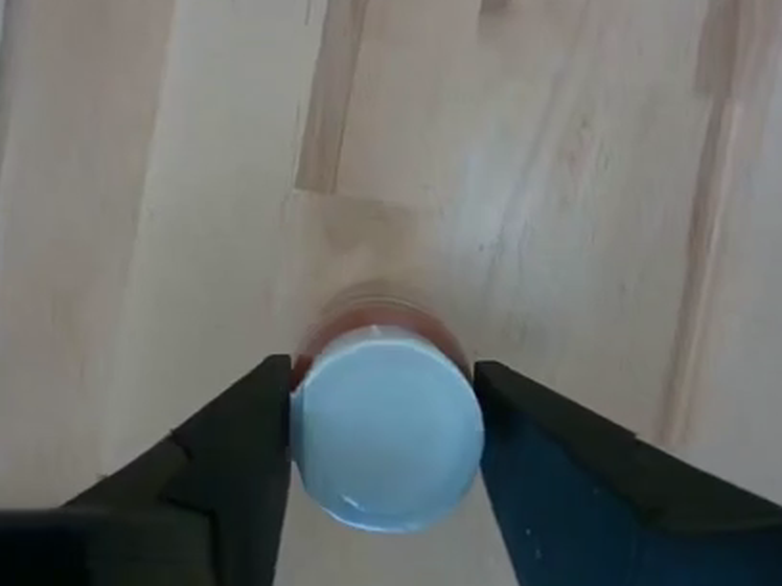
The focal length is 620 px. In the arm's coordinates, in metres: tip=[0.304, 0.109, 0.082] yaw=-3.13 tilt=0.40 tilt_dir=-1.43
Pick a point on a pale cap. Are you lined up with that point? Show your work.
Pale cap: at (384, 437)
Spot straight below the gripper: (384, 384)
Error right in the image ≈ -0.001 m
Error up in the image ≈ -0.005 m
Image right, in the arm's axes = (cos(yaw), sin(yaw)) = (cos(-3.13), sin(-3.13)) = (-1.000, -0.012)
Image up, in the arm's axes = (-sin(yaw), cos(yaw)) = (0.012, -1.000)
Move = error right × image right + error up × image up = -0.001 × (-1.000, -0.012) + (-0.005) × (0.012, -1.000) = (0.001, 0.005) m
New position = tip + move = (0.304, 0.109) + (0.001, 0.005) = (0.305, 0.114) m
Length of the move = √(0.001² + 0.005²) = 0.005 m
Lined up (within 0.02 m)? 0.005 < 0.02, so yes
